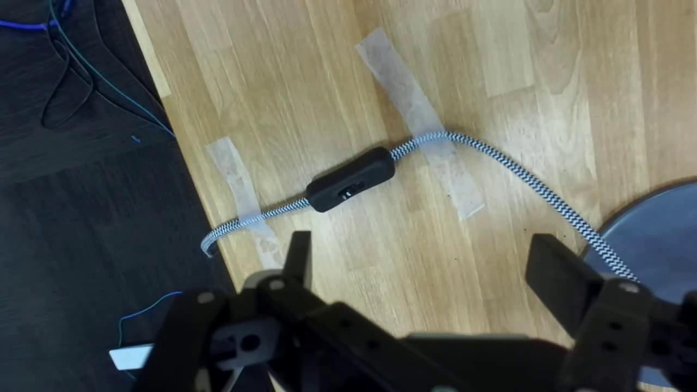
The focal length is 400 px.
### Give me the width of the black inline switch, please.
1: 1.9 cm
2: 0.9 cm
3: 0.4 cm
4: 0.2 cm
1

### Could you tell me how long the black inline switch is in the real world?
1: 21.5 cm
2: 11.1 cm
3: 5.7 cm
3

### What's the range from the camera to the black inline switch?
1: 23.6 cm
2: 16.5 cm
1

